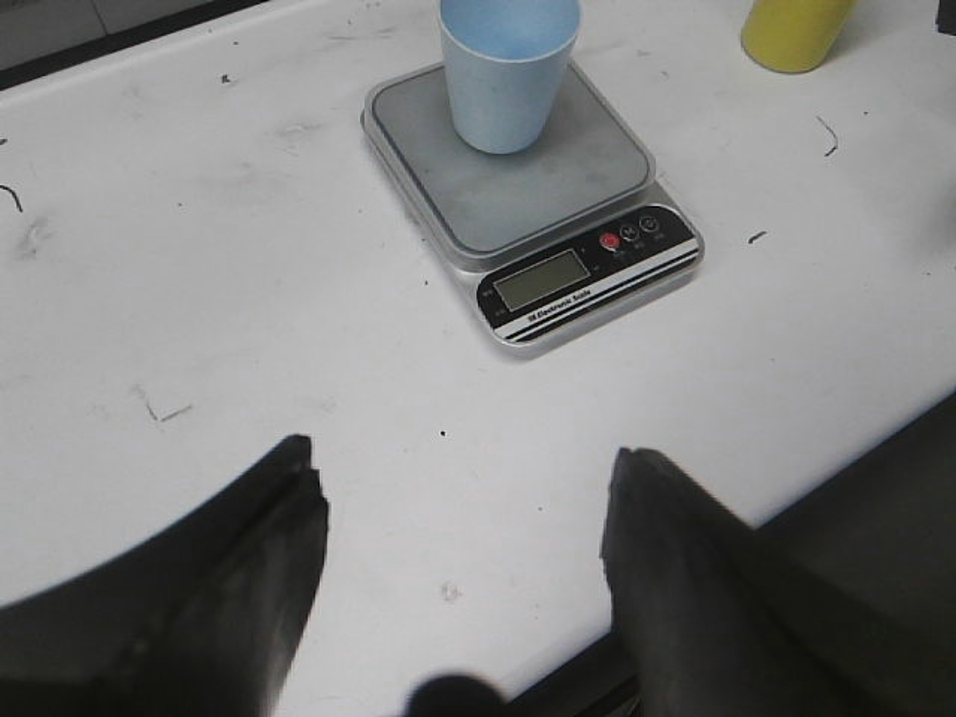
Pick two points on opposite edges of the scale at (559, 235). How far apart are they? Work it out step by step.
Physical span ≈ 14.4 cm
Edges: (433, 243), (625, 127)
Apparent span = √((625 - 433)² + (243 - 127)²) = 224 px
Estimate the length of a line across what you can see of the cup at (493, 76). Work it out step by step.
Physical span ≈ 6.3 cm
Edges: (445, 76), (562, 76)
Apparent span = 562 - 445 = 117 px
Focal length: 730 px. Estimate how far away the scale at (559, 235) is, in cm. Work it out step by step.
Distance = focal length × physical span / apparent span = 730 × 14.4 / 224 = 46.9 cm
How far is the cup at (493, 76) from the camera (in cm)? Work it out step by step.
Distance = focal length × physical span / apparent span = 730 × 6.3 / 117 = 39.3 cm
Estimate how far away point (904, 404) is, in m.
0.42
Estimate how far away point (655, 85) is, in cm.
53.2
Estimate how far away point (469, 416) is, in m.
0.40
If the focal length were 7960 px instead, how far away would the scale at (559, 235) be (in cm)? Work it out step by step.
Distance = focal length × physical span / apparent span = 7960 × 14.4 / 224 = 511.7 cm
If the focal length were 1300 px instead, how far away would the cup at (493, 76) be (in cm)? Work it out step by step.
Distance = focal length × physical span / apparent span = 1300 × 6.3 / 117 = 70.0 cm
